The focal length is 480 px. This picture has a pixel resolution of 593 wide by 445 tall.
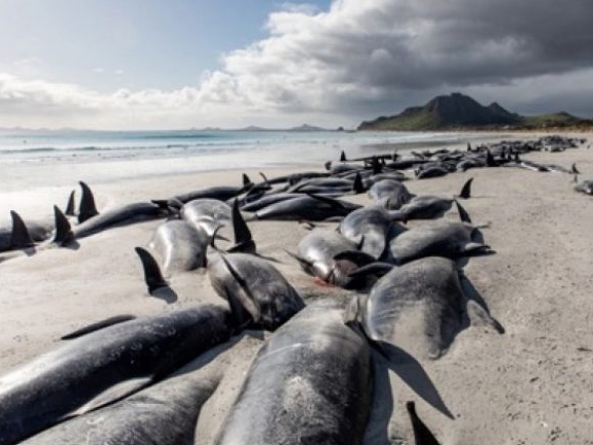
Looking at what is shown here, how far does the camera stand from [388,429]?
263cm

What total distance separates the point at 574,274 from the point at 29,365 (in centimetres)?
474

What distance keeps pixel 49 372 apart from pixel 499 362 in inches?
113

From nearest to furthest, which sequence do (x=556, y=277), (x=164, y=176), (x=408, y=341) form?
(x=408, y=341)
(x=556, y=277)
(x=164, y=176)

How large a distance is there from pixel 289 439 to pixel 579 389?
1853 mm

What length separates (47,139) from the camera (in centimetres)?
7541

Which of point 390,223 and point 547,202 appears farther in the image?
point 547,202

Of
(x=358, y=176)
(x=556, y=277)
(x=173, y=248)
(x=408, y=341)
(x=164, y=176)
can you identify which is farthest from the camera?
(x=164, y=176)

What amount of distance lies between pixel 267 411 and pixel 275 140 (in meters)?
62.2

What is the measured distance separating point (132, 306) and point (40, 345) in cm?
88

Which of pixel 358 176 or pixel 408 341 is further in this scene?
pixel 358 176

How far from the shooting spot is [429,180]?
12446 mm

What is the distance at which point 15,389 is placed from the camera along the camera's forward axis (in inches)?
109

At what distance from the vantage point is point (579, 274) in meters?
4.73

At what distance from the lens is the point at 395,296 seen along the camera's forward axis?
3942 mm

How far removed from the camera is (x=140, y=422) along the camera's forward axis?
8.26 ft

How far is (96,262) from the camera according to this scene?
6.12m

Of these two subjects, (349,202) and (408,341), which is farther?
(349,202)

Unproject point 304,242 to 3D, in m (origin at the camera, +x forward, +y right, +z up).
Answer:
(5.73, 0.09, -0.24)

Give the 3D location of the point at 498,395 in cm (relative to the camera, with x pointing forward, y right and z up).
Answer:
(286, 120, -102)

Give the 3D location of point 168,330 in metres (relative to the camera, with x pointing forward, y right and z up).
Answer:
(3.52, -0.93, -0.78)

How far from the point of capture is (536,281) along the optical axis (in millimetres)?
4635

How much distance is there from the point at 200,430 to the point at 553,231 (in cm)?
547
